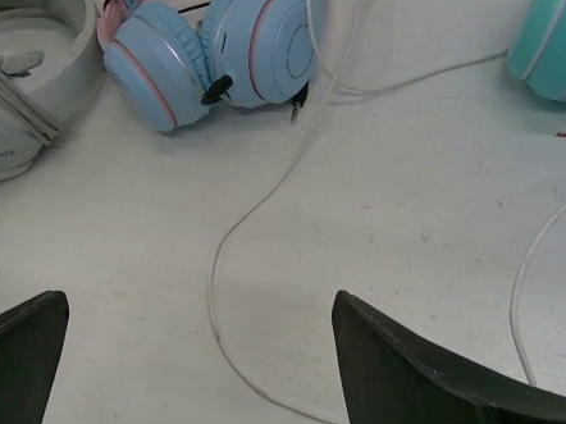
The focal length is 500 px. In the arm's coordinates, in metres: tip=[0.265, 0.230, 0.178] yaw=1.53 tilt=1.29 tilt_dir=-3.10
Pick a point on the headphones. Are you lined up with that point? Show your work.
Headphones: at (249, 58)
Spot straight below the gripper: (283, 382)
Error right in the image ≈ -0.001 m
Error up in the image ≈ 0.179 m
Image right, in the arm's axes = (cos(yaw), sin(yaw)) = (cos(1.53), sin(1.53)) = (0.041, 0.999)
Image up, in the arm's axes = (-sin(yaw), cos(yaw)) = (-0.999, 0.041)
Move = error right × image right + error up × image up = -0.001 × (0.041, 0.999) + 0.179 × (-0.999, 0.041) = (-0.179, 0.006) m
New position = tip + move = (0.265, 0.230) + (-0.179, 0.006) = (0.086, 0.236) m
Length of the move = √((-0.179)² + 0.006²) = 0.179 m
Lined up (within 0.02 m)? 0.179 ≥ 0.02, so no
